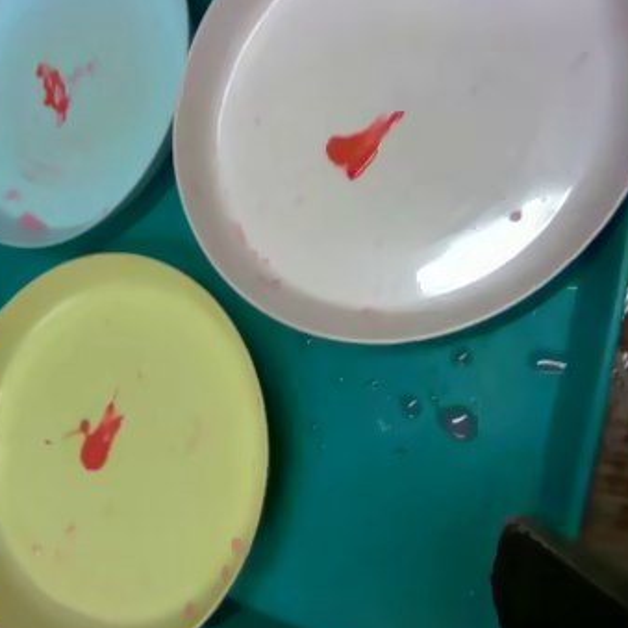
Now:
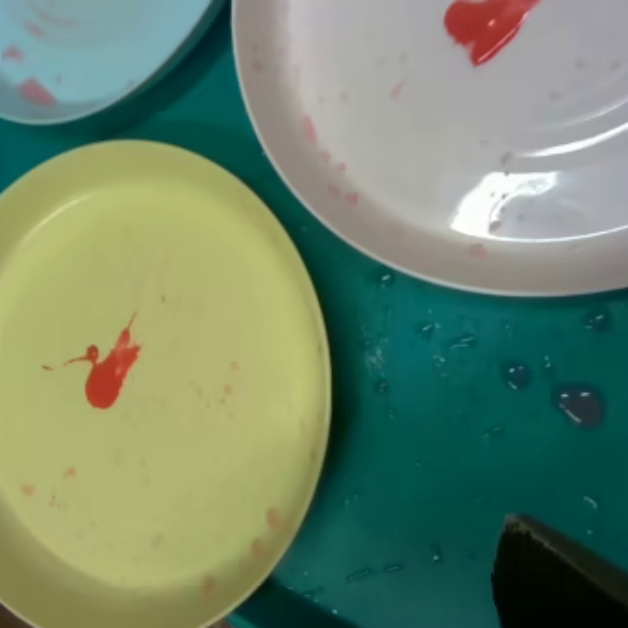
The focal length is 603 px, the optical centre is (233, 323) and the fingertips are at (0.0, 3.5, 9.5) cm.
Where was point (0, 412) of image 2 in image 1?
[11, 483]
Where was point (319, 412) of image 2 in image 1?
[262, 453]
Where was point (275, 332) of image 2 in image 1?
[225, 393]
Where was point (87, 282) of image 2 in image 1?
[78, 368]
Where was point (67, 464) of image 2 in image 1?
[68, 521]
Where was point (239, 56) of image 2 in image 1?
[182, 185]
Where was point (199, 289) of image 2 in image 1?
[165, 366]
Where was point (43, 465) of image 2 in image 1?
[48, 525]
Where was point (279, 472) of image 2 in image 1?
[238, 505]
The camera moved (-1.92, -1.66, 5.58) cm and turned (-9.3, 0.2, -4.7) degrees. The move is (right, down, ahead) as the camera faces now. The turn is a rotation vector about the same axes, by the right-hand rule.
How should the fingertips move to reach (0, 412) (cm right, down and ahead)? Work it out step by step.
Match in image 1: (11, 483)
Lens distortion: small
Corrected for the turn = (11, 483) rotated by (9.3, -0.2, 4.7) degrees = (6, 364)
Shift in y = 364 - 412 = -48 px
Pixels from centre = 364 - 323 = 41 px
Depth = (focal length * move down - pixels from centre * move ahead) / shift = (603 * (-1.66) - 41 * 5.58) / (-48) = (-1000.98 - 228.78) / (-48) = -1229.76 / (-48) = 25.6 cm
Right of the camera = (x - centre x) * depth / focal length = (0 - 233) * 25.6 / 603 = -9.9 cm
Down from the camera = (y - centre y) * depth / focal length = (412 - 323) * 25.6 / 603 = 3.8 cm
Offset = (right, down, depth) - fingertips = (-9.9, 3.8, 25.6) - (0.0, 3.5, 9.5) = (-9.9, 0.3, 16.1) cm
Between the fingers? no
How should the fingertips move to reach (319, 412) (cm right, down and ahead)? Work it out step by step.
Match in image 1: (262, 453)
Lens distortion: small
Corrected for the turn = (262, 453) rotated by (9.3, -0.2, 4.7) degrees = (253, 355)
Shift in x = 253 - 319 = -66 px
Pixels from centre = 253 - 233 = 20 px
Depth = (focal length * move right - pixels from centre * move ahead) / shift = (603 * (-1.92) - 20 * 5.58) / (-66) = (-1157.76 - 111.6) / (-66) = -1269.36 / (-66) = 19.2 cm
Right of the camera = (x - centre x) * depth / focal length = (319 - 233) * 19.2 / 603 = 2.7 cm
Down from the camera = (y - centre y) * depth / focal length = (412 - 323) * 19.2 / 603 = 2.8 cm
Offset = (right, down, depth) - fingertips = (2.7, 2.8, 19.2) - (0.0, 3.5, 9.5) = (2.7, -0.7, 9.7) cm
Between the fingers? no
